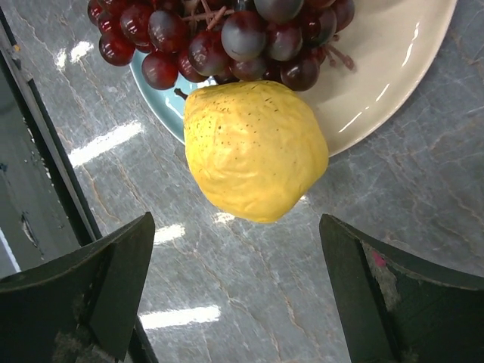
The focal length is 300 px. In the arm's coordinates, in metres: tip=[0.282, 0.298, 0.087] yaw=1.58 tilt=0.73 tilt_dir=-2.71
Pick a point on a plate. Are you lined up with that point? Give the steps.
Plate: pixel (394, 37)
Spot straight below the gripper: (240, 220)
Offset right in the picture ≈ 0.071 m
Offset up in the picture ≈ 0.094 m
Picture right, in the arm's axes = (cos(yaw), sin(yaw)) = (cos(1.58), sin(1.58)) = (-0.009, 1.000)
Picture up, in the arm's axes = (-sin(yaw), cos(yaw)) = (-1.000, -0.009)
Move = offset right · picture right + offset up · picture up = 0.071 · (-0.009, 1.000) + 0.094 · (-1.000, -0.009) = (-0.095, 0.070) m
Goal = tip + move = (0.282, 0.298) + (-0.095, 0.070) = (0.187, 0.368) m
Distance to move = √((-0.095)² + 0.070²) = 0.118 m
Lined up (within 0.02 m)? 0.118 ≥ 0.02, so no
